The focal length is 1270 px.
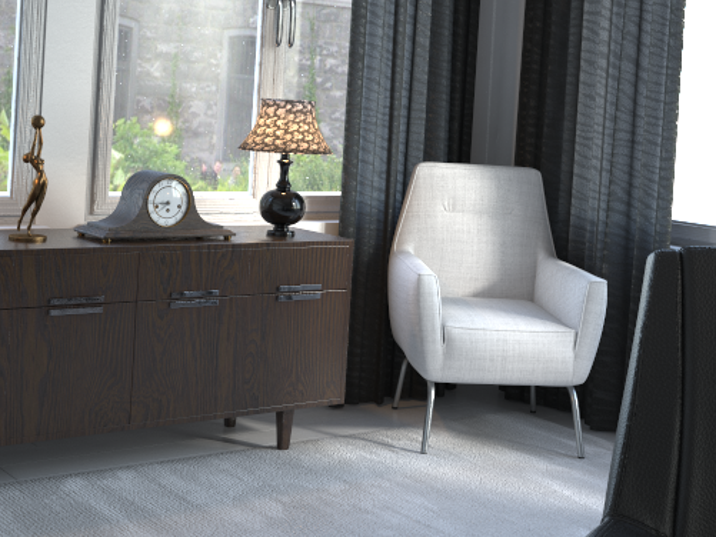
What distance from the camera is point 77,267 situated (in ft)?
10.5

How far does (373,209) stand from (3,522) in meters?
1.69

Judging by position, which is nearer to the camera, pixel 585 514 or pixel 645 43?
pixel 585 514

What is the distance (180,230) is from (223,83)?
709mm

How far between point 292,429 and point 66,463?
2.49 feet

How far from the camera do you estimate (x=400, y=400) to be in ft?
14.5

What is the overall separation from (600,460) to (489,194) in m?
0.93

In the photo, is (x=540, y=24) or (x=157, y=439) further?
(x=540, y=24)

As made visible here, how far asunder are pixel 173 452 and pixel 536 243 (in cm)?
140

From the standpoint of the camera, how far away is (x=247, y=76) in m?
4.01

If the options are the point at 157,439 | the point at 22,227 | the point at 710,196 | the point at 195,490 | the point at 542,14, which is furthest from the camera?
the point at 542,14

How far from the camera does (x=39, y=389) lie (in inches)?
125

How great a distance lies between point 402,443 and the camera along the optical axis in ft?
12.7

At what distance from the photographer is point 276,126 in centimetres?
359

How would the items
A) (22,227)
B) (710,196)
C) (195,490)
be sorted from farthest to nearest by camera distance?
1. (710,196)
2. (22,227)
3. (195,490)

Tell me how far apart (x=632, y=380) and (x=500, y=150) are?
8.88ft

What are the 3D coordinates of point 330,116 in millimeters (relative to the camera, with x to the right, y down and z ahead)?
(-91, -511, 4230)

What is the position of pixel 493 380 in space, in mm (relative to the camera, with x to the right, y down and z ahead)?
(397, 324, 3776)

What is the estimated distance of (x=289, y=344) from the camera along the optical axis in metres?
3.63

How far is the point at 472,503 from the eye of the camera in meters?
3.36

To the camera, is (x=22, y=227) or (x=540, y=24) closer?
(x=22, y=227)

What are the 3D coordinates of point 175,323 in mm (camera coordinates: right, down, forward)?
(-485, 143, 3386)

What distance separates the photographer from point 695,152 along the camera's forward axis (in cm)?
405
